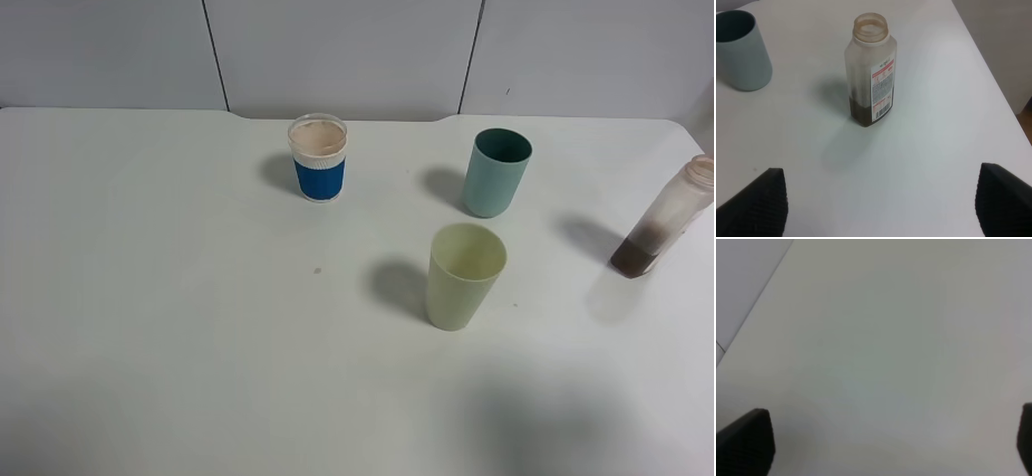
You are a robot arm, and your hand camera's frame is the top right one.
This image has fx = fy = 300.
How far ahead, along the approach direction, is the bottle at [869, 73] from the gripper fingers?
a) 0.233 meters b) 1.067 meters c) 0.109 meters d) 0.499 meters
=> a
